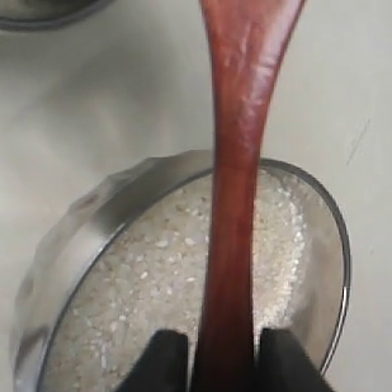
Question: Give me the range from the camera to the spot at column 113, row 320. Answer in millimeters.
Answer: Maybe 221 mm.

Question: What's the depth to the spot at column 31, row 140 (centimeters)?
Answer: The spot at column 31, row 140 sits about 22.8 cm away.

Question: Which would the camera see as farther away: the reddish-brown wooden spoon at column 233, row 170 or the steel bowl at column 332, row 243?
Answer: Probably the steel bowl.

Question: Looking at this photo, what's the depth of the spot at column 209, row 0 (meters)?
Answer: Somewhere near 0.099 m.

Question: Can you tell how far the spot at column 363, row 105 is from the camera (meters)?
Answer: Roughly 0.333 m from the viewpoint.

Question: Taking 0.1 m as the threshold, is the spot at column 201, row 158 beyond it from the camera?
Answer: yes

